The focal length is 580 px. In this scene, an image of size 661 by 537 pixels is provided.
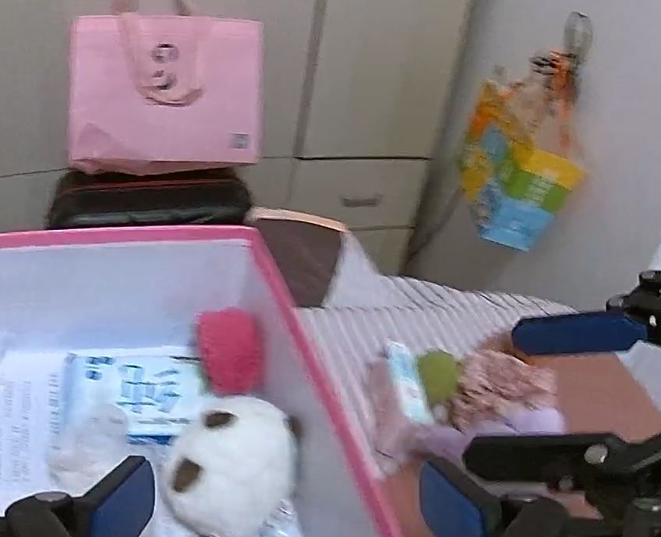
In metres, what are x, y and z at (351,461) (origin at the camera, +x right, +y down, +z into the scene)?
(0.011, 0.090, 0.263)

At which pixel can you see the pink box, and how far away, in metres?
[309,418], 0.310 metres

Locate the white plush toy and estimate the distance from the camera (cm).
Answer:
[232,467], 28.9 cm

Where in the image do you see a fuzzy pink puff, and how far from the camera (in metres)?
(232, 350), 0.377 metres

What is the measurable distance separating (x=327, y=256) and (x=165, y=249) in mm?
296

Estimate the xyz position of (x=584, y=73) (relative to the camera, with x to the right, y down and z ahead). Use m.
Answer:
(0.444, -0.347, 0.912)

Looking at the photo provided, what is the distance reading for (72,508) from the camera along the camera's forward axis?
96mm

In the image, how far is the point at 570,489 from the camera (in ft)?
0.51

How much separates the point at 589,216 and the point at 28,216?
3.362ft

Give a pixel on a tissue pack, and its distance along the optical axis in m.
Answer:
[135, 397], 0.370 m

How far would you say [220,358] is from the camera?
1.233 ft

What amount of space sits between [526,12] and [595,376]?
809mm

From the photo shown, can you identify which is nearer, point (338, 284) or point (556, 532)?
point (556, 532)

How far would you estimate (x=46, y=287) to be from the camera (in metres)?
0.37

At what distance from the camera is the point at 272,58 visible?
3.489 ft

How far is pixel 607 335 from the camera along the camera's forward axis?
8.77 inches

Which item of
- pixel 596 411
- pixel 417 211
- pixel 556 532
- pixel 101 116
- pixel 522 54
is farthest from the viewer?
pixel 417 211

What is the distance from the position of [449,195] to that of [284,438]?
1.12m

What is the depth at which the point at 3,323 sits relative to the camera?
1.230ft

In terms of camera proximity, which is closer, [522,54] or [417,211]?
[522,54]

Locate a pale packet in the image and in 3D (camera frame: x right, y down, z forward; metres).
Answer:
[408,381], at (0.056, 0.080, 0.411)

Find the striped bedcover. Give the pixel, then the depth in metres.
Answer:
[439,311], 0.570 metres

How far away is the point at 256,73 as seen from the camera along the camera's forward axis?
0.95 meters
